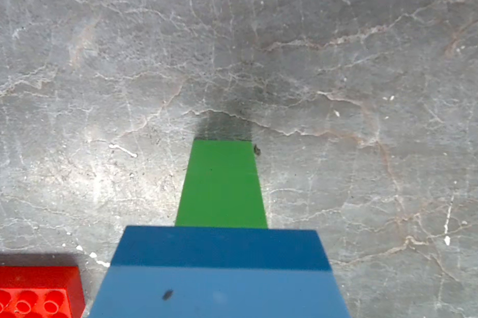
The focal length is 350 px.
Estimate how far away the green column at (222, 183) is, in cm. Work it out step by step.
Real span ≈ 3.2 cm
Edges: (184, 182), (259, 185)
Span in the image = sqrt((259 - 184)^2 + (185 - 182)^2) = 75 px
Distance from the camera = focal length * real span / span in the image = 350 * 3.2 / 75 = 14.9 cm
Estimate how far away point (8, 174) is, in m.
0.20
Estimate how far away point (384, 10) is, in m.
0.16
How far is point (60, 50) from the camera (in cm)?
17.2
